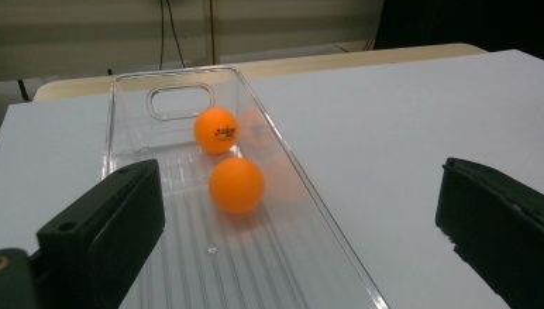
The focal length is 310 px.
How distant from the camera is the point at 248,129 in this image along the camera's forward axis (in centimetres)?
26.2

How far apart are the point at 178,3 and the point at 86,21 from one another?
0.379 metres

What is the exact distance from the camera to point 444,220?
0.275 ft

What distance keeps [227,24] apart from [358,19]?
2.493 feet

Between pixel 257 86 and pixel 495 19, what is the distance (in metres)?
1.189

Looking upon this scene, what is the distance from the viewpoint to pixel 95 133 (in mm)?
300

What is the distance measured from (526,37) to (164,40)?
1.426 metres

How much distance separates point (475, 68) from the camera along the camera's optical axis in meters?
0.492

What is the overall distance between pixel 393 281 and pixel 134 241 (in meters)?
0.180

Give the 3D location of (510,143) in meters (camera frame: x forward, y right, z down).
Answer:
(0.334, 0.261, -0.012)

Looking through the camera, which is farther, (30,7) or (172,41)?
(172,41)

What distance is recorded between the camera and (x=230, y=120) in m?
0.262

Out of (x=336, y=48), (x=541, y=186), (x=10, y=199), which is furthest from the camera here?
(x=336, y=48)

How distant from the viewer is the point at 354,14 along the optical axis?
169.0 centimetres

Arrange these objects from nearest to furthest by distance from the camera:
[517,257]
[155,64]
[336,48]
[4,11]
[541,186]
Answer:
[517,257]
[541,186]
[4,11]
[155,64]
[336,48]

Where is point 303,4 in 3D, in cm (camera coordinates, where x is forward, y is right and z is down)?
(154.5, 16.1, -75.9)

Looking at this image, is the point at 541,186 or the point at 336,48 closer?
the point at 541,186

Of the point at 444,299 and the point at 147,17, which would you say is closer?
the point at 444,299

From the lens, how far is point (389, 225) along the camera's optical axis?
0.236 m

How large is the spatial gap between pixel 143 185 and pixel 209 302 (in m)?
0.130

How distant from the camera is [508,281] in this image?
0.066m

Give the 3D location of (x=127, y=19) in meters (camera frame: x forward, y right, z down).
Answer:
(1.276, -0.611, -0.572)

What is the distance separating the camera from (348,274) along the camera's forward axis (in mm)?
202
